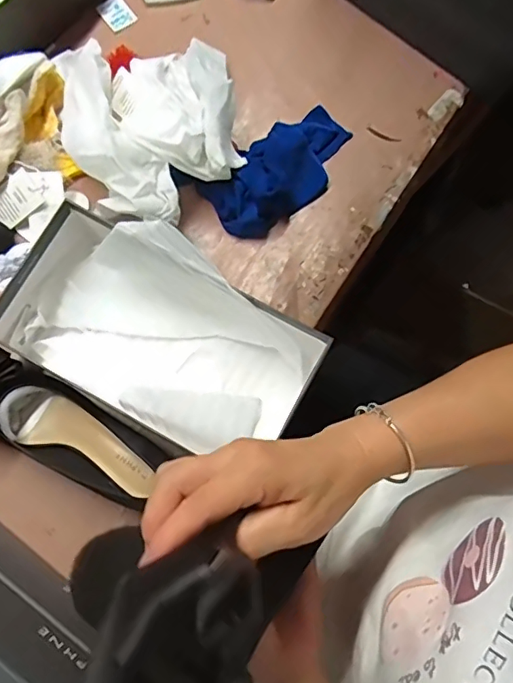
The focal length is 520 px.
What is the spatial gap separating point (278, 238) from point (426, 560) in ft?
1.235

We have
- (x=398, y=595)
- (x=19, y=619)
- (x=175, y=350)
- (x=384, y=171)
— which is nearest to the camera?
(x=398, y=595)

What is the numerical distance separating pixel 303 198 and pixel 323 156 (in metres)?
0.064

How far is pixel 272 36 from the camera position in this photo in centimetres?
65.8

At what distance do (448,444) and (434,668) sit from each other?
5.76 inches

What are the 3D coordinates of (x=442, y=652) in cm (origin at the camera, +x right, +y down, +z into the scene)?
(9.7, 16.4, 26.6)

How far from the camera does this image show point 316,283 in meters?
0.583

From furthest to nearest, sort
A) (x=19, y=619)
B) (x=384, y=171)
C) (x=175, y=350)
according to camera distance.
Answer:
1. (x=384, y=171)
2. (x=175, y=350)
3. (x=19, y=619)

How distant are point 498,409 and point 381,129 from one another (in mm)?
408

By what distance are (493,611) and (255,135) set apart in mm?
550

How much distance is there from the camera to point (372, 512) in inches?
18.26

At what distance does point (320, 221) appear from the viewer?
0.604 m

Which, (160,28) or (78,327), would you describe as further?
(160,28)

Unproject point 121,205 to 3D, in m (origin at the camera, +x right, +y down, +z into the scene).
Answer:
(-0.134, -0.134, 0.524)

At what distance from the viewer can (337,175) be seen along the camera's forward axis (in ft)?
2.019

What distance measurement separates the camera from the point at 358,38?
2.172 ft

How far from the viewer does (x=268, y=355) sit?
1.769 feet

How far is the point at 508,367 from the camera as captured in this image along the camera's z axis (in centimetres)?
35.7

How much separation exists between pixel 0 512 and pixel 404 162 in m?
0.592

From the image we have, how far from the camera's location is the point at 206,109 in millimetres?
565

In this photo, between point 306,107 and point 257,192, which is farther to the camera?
point 306,107

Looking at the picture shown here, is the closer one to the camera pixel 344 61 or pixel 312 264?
pixel 312 264

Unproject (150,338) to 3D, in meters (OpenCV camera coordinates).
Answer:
(-0.116, -0.002, 0.565)
